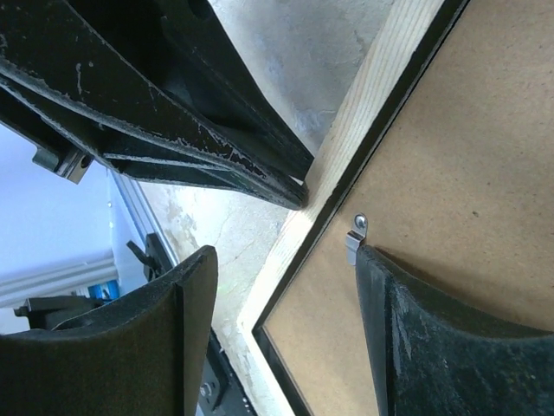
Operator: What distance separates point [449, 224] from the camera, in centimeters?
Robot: That's 11.8 cm.
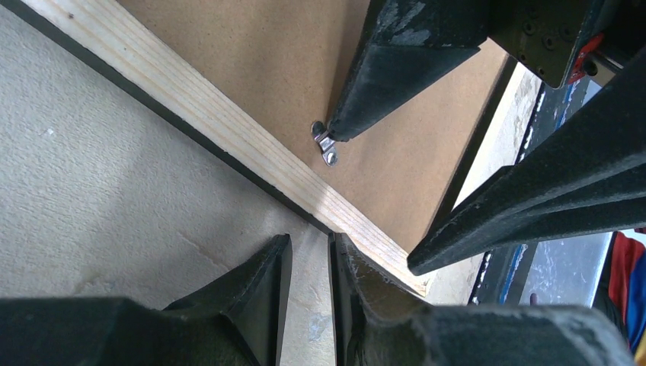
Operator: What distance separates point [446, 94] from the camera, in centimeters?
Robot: That's 20.5 cm.
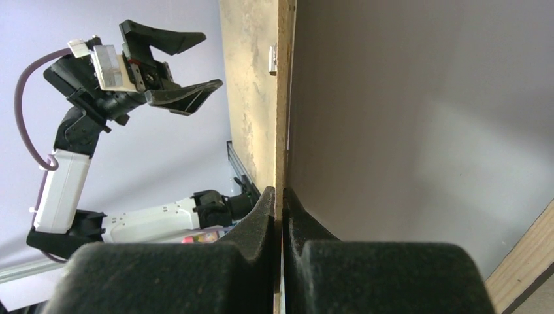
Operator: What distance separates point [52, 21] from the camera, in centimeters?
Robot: That's 64.1 cm.
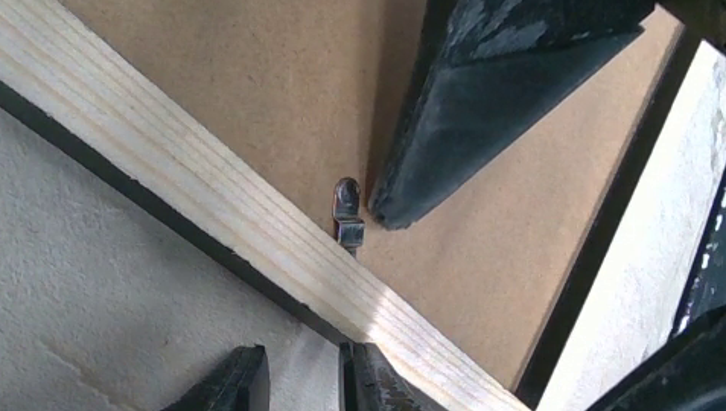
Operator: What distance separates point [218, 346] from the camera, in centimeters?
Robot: That's 14.3 cm.
